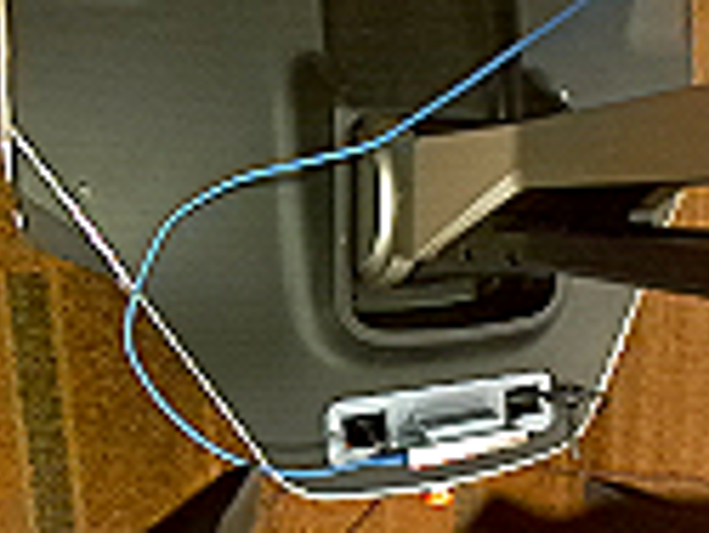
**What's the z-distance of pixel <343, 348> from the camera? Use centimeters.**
39.5 cm, roughly.

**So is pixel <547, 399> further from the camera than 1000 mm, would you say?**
No.

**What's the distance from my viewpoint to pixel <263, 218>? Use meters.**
About 0.368 m from the camera.

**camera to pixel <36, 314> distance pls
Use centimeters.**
I'd estimate 60.1 cm.

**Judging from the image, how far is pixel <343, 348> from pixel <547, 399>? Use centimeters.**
They're about 20.6 cm apart.

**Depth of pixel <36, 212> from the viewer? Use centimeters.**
37.3 cm or so.

